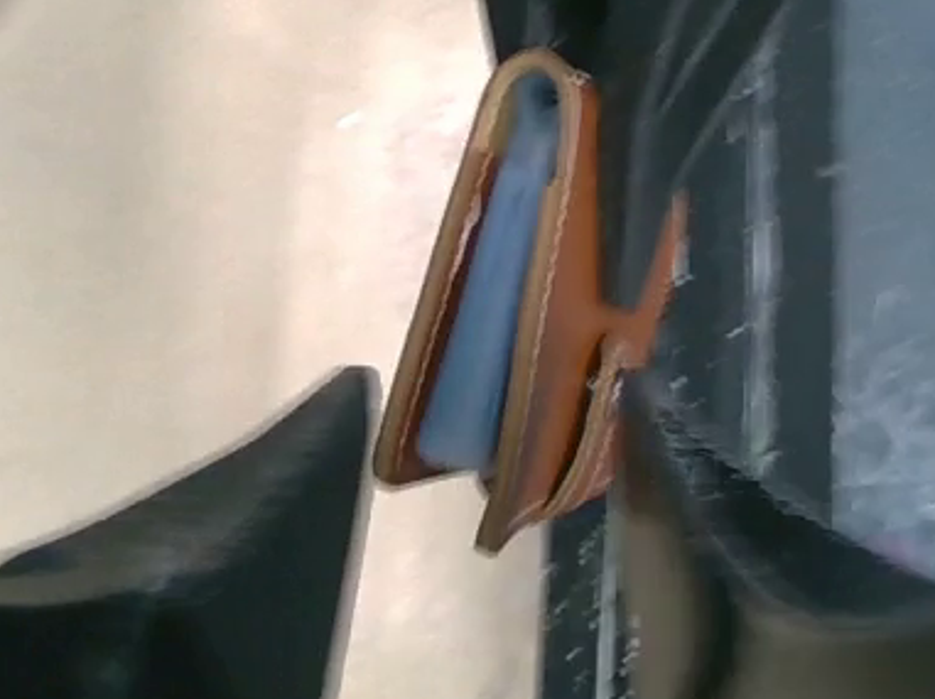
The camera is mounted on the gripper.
gripper lateral delta to the wallet seen at (519,349)	Right by 3 millimetres
